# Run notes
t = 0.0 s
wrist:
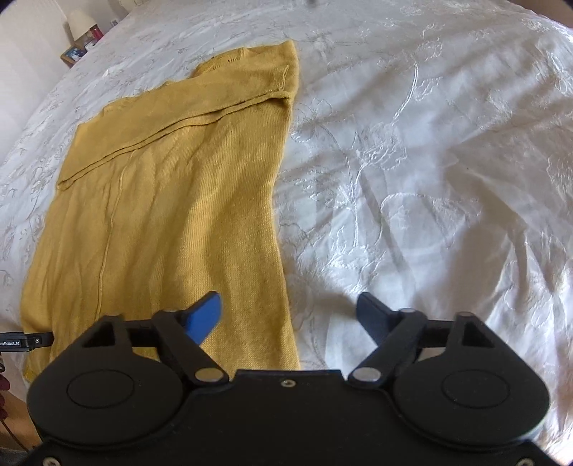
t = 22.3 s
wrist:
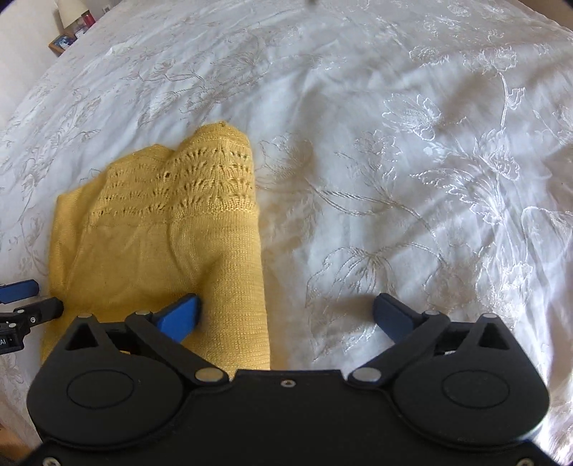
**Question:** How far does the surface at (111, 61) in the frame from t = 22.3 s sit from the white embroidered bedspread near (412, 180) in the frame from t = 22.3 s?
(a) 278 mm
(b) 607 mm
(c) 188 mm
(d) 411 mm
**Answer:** (b)

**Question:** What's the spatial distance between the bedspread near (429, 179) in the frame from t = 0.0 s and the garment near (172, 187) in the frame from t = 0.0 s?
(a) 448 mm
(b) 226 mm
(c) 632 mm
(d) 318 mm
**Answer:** (b)

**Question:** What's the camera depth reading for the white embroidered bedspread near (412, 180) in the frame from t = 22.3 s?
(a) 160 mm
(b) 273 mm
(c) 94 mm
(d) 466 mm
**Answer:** (a)

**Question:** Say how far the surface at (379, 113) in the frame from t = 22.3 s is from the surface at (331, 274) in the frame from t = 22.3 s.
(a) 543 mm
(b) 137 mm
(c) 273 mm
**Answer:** (b)

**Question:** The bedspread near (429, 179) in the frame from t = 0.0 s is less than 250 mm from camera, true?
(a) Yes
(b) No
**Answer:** (a)

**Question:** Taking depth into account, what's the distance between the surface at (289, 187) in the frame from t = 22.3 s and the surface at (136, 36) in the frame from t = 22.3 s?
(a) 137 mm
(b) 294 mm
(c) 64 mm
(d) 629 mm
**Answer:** (d)

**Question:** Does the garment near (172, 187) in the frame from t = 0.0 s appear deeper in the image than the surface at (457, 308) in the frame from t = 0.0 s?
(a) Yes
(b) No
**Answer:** (a)

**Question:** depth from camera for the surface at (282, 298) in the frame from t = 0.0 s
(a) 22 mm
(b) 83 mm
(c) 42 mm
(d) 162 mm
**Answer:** (d)

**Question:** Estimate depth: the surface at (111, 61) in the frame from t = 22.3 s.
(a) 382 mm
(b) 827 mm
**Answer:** (a)

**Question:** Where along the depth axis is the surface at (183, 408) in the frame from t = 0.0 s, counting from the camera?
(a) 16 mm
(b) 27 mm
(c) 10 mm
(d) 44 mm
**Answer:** (d)

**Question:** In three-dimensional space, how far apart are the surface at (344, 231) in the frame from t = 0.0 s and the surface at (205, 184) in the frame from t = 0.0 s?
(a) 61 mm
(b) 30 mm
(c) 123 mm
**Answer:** (c)

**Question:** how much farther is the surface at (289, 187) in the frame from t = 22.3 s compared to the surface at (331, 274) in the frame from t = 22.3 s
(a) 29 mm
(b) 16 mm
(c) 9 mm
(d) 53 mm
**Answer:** (a)

